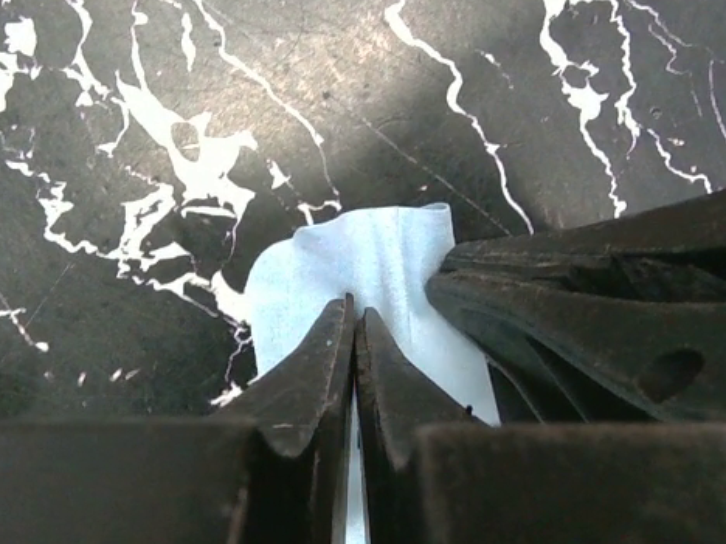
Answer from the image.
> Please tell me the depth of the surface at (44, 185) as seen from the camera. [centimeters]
13.6
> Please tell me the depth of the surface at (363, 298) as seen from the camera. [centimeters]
15.1
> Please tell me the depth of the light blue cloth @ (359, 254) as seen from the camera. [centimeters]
15.0
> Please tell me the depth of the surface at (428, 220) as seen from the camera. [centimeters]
15.1
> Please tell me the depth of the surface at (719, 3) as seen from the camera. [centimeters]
16.1
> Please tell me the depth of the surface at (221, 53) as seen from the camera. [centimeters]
13.9
